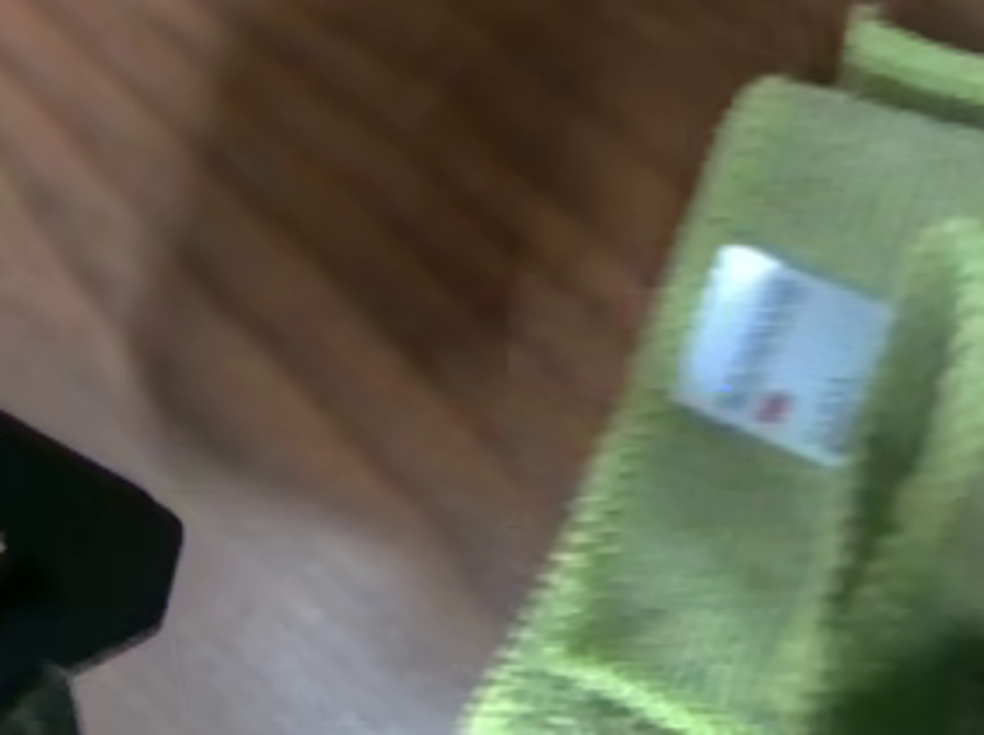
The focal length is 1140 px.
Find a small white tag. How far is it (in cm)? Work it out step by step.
Location: (793, 337)
Edges: (752, 431), (814, 279)
Span in pixels = √((814 − 752)² + (431 − 279)²) = 164 px
Physical span ≈ 2.0 cm
Depth = focal length × physical span / span in pixels = 1140 × 2.0 / 164 = 13.9 cm
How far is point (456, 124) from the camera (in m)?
0.172
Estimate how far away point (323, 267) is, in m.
0.179
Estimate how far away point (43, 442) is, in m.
0.113
